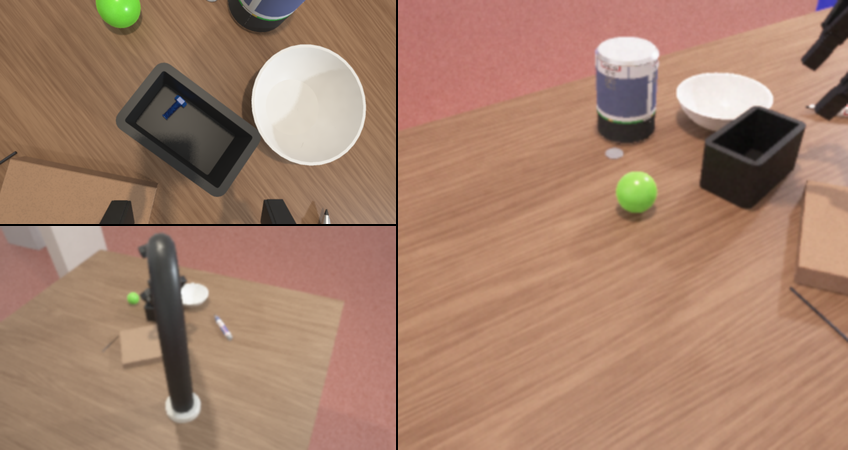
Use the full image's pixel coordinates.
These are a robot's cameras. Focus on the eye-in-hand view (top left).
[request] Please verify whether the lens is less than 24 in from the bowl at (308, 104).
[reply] Yes.
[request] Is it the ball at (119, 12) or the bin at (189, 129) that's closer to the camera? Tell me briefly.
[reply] The ball is closer to the camera.
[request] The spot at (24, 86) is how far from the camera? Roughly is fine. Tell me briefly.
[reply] 9 in, roughly.
